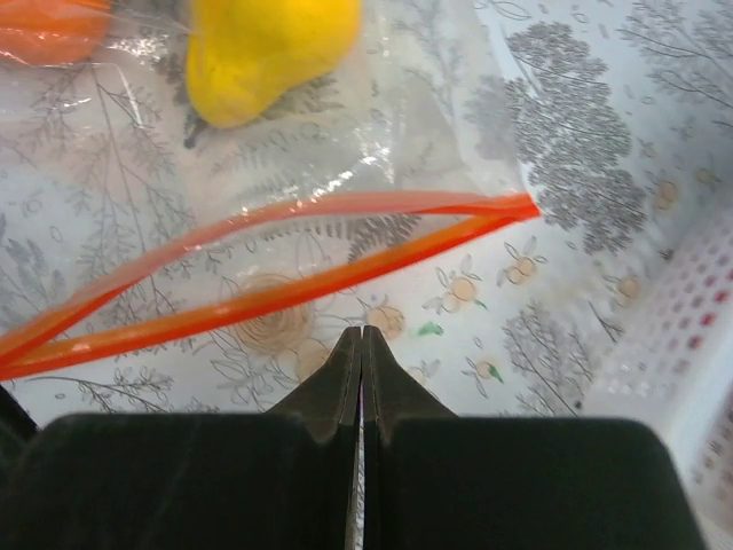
depth to the point at 694,33: 256 mm
depth at the point at 52,300: 208 mm
closer one (the point at 682,128, the point at 99,254): the point at 99,254
range to the point at 64,281: 209 mm
